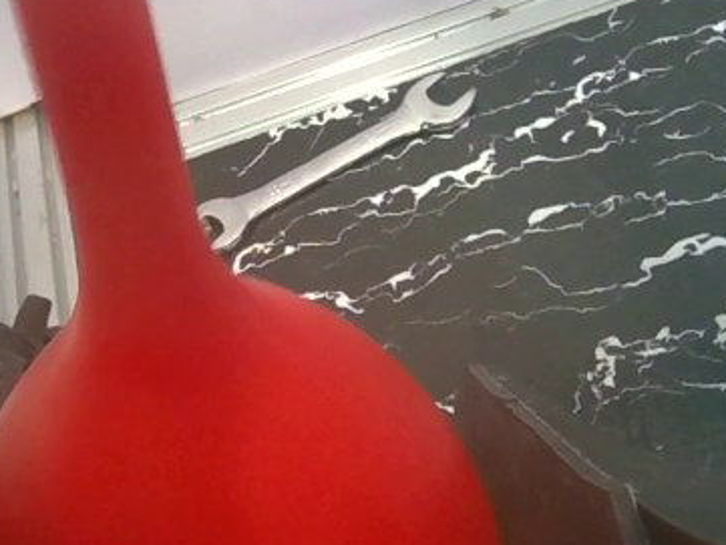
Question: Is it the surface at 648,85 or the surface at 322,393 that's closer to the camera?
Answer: surface at 322,393

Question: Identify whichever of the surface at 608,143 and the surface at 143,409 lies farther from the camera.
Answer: surface at 608,143

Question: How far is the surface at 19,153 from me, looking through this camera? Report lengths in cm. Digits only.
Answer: 67.8

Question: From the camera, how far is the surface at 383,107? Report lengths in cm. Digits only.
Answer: 64.1

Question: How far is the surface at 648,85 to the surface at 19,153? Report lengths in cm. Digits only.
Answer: 47.4

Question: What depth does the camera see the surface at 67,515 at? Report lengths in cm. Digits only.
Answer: 9.4

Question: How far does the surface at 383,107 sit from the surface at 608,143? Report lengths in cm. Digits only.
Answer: 15.7

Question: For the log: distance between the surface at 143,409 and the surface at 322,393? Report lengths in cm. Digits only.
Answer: 2.1

